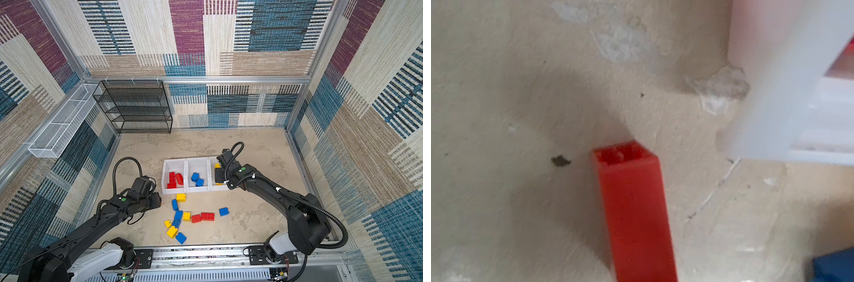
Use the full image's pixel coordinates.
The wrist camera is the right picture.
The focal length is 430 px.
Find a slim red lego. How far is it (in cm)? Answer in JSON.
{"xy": [637, 233], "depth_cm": 10.8}
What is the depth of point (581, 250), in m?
0.136
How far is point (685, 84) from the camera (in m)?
0.141
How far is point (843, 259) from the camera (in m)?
0.148
